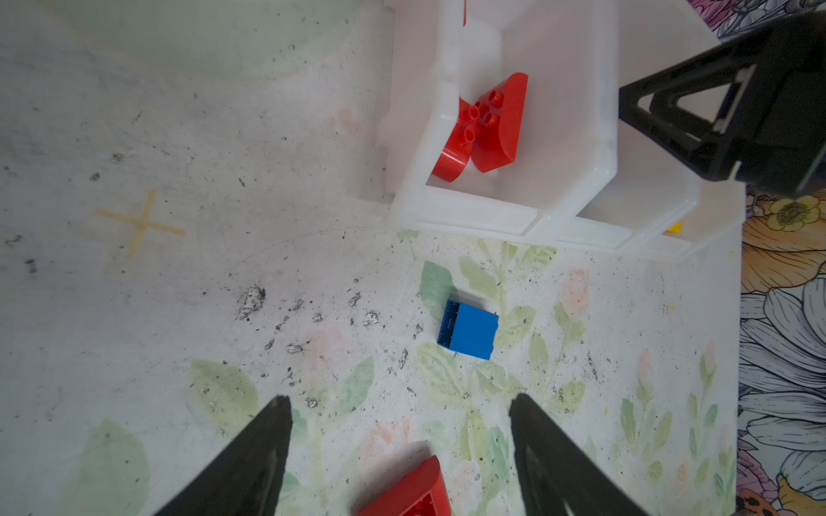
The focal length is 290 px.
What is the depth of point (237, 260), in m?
0.150
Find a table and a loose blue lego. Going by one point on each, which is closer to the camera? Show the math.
Table: pixel (179, 312), depth ≈ 13.8 cm
Loose blue lego: pixel (470, 330), depth ≈ 20.0 cm
Comparison: 13.8 < 20.0
Closer to the camera: table
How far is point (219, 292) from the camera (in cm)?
14.6
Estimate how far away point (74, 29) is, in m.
0.124
